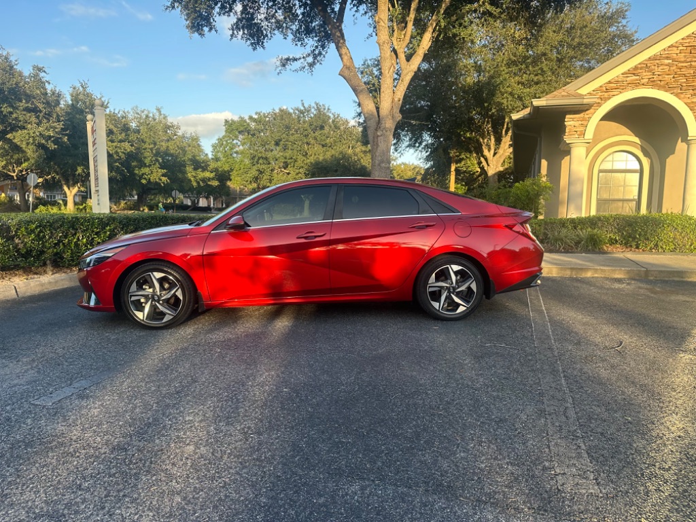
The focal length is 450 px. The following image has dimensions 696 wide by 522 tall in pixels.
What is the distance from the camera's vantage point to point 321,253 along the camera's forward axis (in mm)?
4754

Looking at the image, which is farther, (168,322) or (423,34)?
(423,34)

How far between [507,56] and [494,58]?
712 millimetres

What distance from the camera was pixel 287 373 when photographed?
350cm

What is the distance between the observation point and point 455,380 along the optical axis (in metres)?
3.37

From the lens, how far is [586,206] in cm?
1490

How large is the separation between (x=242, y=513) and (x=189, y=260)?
3.11 metres

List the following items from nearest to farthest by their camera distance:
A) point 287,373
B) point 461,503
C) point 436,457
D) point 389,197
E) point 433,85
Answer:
point 461,503
point 436,457
point 287,373
point 389,197
point 433,85

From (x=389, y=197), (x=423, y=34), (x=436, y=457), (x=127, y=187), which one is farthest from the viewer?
(x=127, y=187)

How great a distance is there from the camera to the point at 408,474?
2236mm

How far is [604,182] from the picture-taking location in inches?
588

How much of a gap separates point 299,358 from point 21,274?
5.98 meters

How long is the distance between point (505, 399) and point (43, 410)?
10.00ft

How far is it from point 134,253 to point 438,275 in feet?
10.5

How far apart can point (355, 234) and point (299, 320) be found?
45.5 inches

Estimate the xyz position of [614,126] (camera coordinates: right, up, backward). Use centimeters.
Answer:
(858, 435, -1454)

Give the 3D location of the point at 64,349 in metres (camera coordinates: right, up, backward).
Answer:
(-2.60, -0.81, -4.13)

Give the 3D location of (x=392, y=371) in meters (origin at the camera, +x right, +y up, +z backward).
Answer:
(0.35, -0.87, -3.55)

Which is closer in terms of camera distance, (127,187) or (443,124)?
(443,124)

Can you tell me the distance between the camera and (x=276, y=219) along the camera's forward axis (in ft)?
16.1

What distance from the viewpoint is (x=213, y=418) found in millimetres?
2812

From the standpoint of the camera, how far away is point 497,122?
26.2 meters

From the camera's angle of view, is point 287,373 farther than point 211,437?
Yes
